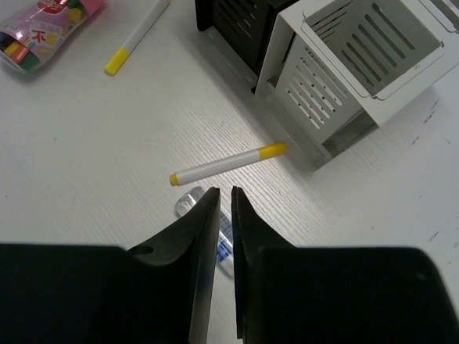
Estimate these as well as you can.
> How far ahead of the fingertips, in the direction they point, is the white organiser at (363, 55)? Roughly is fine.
Close to 18 cm.
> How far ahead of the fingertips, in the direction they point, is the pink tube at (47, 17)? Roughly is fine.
Close to 22 cm.
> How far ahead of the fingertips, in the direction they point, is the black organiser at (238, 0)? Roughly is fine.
Close to 20 cm.
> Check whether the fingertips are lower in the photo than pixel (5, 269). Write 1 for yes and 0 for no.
0.
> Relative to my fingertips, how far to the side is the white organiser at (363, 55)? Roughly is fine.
Around 12 cm to the right.
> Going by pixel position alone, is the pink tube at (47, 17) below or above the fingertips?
The pink tube at (47, 17) appears above the fingertips in the picture.
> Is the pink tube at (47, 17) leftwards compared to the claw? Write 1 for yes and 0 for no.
1
